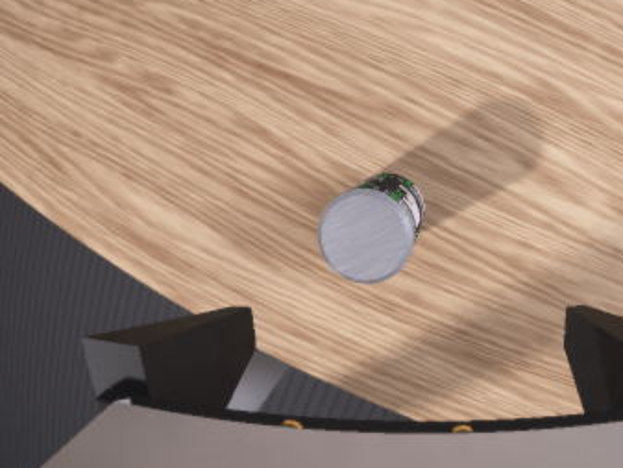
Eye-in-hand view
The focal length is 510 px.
Prompt: What distance is the can near <372, 228> from the camera at? Roughly is fine.
Response: 34 cm

Prompt: What depth does the camera see the spot at <394, 87> at? Roughly is fine.
Response: 43 cm

Prompt: Kindly provide the distance between the spot at <134, 74> and the spot at <394, 87>. Roughly is fine.
Response: 28 cm

Prompt: Is the spot at <165, 189> out past 26 cm from the camera? (Y/N)
Response: Y

Prompt: Which one is more distant from the lens: the spot at <134, 74> or the spot at <73, 282>?
Response: the spot at <73, 282>

Prompt: How far from the camera would you say the spot at <581, 291> is? Roughly is fine.
Response: 42 cm

Prompt: Camera distance of the spot at <527, 378>? Roughly is fine.
Response: 45 cm

Prompt: Estimate the distance that separates the can near <372, 228> and the spot at <581, 291>. Roughly is fine.
Response: 23 cm

